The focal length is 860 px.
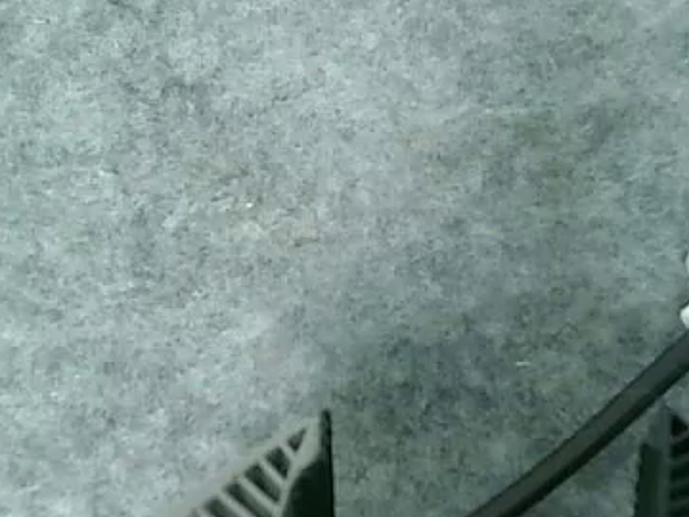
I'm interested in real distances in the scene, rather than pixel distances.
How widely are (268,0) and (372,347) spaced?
8.5cm

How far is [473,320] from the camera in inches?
6.60

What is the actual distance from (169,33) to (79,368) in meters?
0.078

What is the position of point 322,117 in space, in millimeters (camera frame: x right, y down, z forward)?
(-5, -30, 189)

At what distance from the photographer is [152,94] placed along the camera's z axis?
0.200 meters

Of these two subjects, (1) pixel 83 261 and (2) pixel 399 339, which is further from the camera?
(1) pixel 83 261

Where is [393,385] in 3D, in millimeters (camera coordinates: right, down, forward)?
(10, 25, 168)

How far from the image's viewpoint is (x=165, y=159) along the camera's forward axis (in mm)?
194

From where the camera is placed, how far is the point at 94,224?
19.4cm

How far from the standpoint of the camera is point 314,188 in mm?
184

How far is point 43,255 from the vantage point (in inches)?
7.65

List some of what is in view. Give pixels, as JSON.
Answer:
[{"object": "black cord", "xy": [519, 496]}]

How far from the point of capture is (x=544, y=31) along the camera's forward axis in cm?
18.3

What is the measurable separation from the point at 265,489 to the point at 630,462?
0.250 feet

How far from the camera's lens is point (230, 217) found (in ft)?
0.612

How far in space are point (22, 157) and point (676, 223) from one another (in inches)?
5.64

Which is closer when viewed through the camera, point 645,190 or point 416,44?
point 645,190

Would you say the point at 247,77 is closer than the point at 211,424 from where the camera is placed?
No
